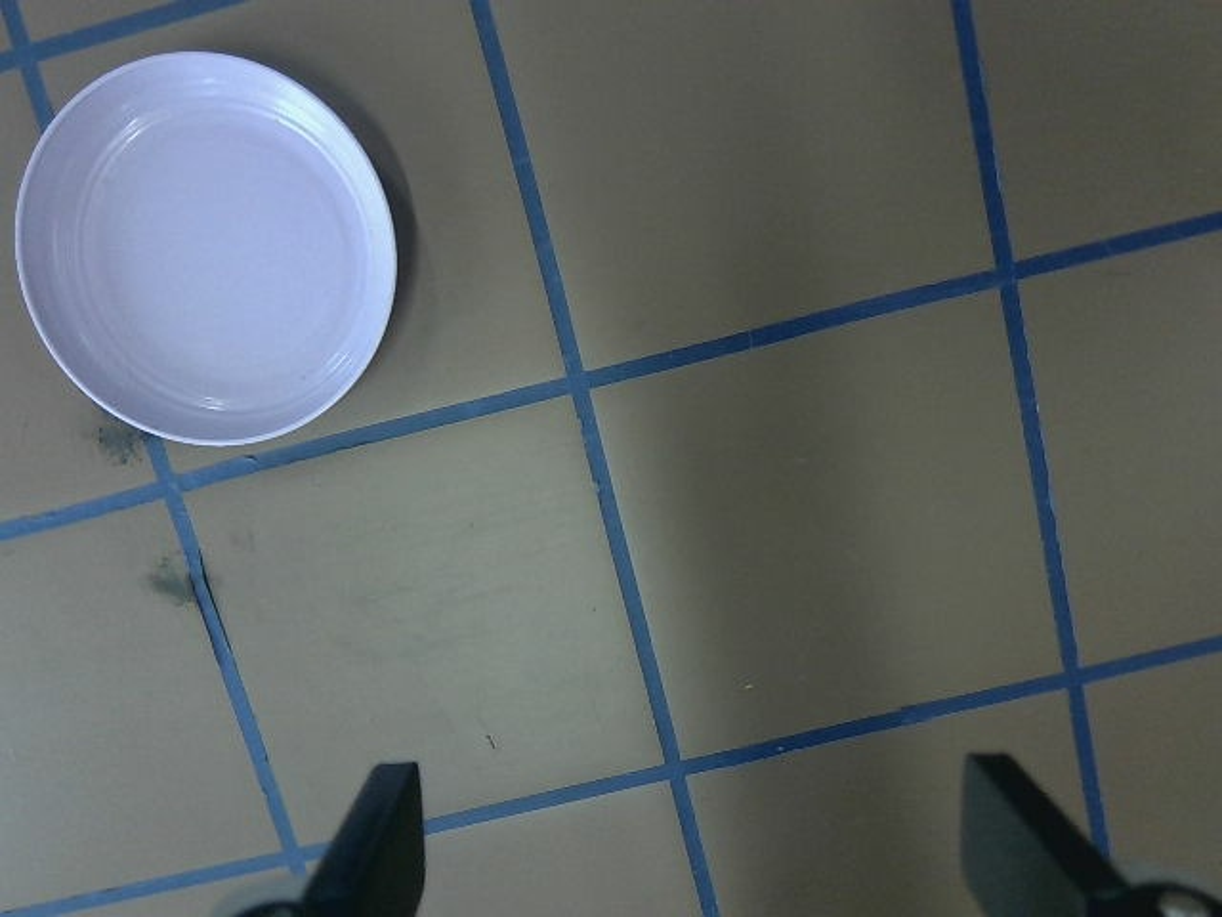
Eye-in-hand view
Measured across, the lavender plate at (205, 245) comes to 7.8 inches.
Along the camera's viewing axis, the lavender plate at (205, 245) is 18.7 inches out.
